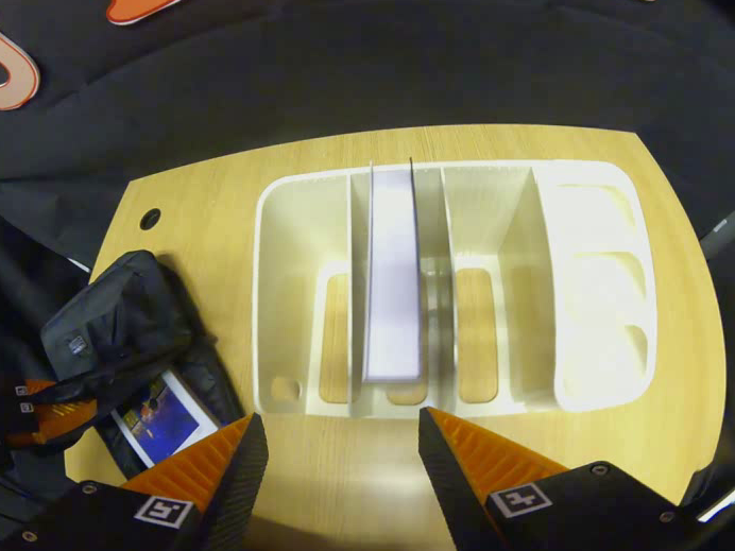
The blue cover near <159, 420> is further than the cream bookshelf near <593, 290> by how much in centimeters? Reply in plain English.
From the camera, the blue cover near <159, 420> is more distant than the cream bookshelf near <593, 290> by 11.5cm.
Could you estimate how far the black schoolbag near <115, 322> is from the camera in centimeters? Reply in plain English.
The depth at the black schoolbag near <115, 322> is 36.9cm.
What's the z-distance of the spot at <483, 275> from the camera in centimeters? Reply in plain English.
The spot at <483, 275> is at a depth of 40.7cm.
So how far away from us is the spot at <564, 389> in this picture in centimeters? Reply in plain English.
The camera's distance to the spot at <564, 389> comes out to 21.1cm.
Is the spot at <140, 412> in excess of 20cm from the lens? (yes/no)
Yes.
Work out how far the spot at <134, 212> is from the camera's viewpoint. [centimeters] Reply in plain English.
From the viewpoint of this photo, the spot at <134, 212> is 58.9cm away.
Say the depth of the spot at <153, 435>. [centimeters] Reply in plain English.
From the viewpoint of this photo, the spot at <153, 435> is 33.7cm away.
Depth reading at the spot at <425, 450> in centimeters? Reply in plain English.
Relative to the camera, the spot at <425, 450> sits at a depth of 12.9cm.
